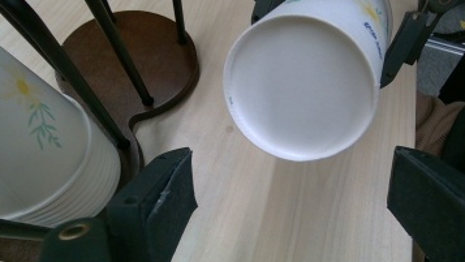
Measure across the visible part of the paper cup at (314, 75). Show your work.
Actual span ≈ 5.3 cm
Endpoints: (224, 75), (379, 75)
Span in the image = 379 - 224 = 155 px
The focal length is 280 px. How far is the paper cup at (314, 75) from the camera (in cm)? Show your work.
Depth = focal length · actual span / span in the image = 280 · 5.3 / 155 = 9.6 cm
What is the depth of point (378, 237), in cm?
19.8
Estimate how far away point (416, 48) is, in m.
0.132
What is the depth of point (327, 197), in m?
0.207
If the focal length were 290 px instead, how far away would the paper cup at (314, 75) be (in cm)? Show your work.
Depth = focal length · actual span / span in the image = 290 · 5.3 / 155 = 9.9 cm
